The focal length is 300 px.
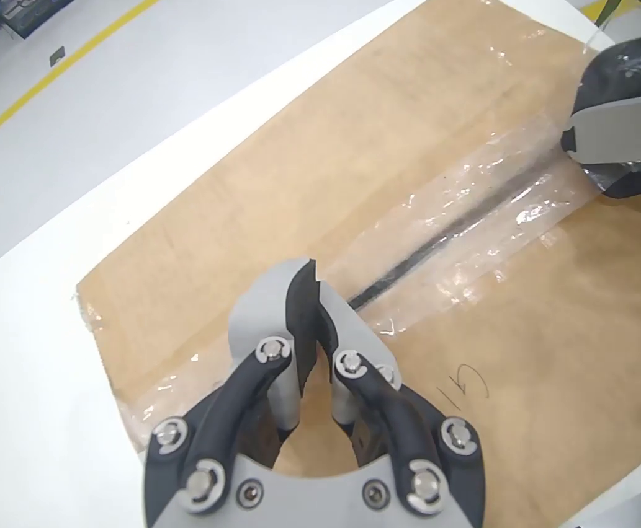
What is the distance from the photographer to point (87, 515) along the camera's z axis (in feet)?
1.00

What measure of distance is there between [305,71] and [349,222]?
33.8cm

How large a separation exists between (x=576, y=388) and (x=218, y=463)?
139mm

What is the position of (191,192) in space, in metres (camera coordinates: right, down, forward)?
(-0.079, -0.044, 0.182)

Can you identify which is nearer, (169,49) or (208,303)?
(208,303)

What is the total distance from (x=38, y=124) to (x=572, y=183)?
7.422 ft

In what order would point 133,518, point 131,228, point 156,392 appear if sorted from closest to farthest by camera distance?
1. point 156,392
2. point 133,518
3. point 131,228

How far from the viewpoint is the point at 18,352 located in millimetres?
389

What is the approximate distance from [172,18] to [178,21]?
5.3 centimetres

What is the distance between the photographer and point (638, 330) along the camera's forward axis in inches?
4.54

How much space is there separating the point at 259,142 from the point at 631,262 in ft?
0.64

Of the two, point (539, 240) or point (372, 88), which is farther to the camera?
point (372, 88)

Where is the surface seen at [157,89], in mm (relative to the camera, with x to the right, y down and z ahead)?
(-757, -811, 1379)

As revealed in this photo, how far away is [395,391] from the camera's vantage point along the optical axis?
77 millimetres

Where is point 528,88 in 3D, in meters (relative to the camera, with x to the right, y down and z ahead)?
(0.105, -0.089, 0.150)

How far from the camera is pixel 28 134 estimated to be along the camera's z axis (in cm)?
151.9

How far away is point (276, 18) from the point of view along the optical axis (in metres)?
1.34

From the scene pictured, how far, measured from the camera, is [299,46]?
4.147 feet

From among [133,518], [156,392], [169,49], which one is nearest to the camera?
[156,392]

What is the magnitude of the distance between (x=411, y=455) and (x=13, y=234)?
6.501 ft

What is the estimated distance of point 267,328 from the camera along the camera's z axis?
0.09 metres

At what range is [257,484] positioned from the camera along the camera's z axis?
0.06 metres

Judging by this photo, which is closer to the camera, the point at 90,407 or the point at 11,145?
the point at 90,407
